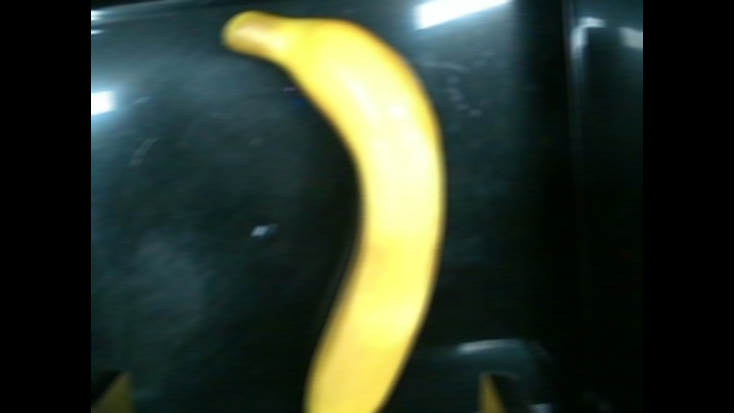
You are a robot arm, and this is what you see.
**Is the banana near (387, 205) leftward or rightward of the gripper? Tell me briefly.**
I'd say right.

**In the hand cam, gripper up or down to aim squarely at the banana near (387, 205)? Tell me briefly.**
Up, in its own frame.

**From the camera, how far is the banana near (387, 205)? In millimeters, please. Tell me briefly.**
The camera is 237 mm from the banana near (387, 205).

